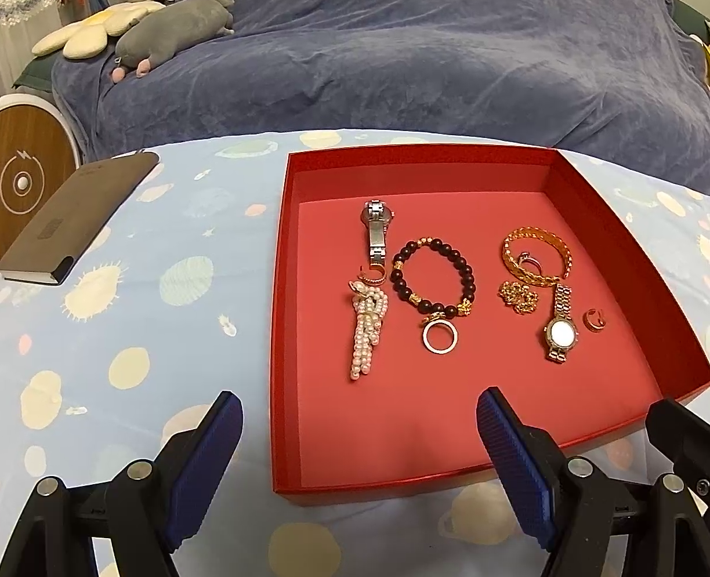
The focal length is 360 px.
[INFO] foreground pick, point (221, 379) vs point (277, 14): point (221, 379)
[INFO] true distance point (431, 102) to point (221, 379): 74.1 centimetres
[INFO] measured distance point (277, 14) to point (184, 435): 131.0 centimetres
